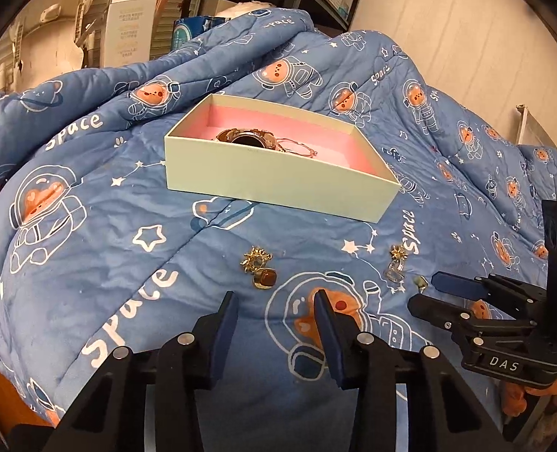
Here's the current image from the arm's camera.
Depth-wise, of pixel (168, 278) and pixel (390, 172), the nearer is pixel (168, 278).
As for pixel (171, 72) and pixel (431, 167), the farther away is pixel (431, 167).
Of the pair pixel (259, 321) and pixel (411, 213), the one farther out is pixel (411, 213).
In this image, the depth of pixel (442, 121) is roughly 41 centimeters.
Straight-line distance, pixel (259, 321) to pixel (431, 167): 49 centimeters.
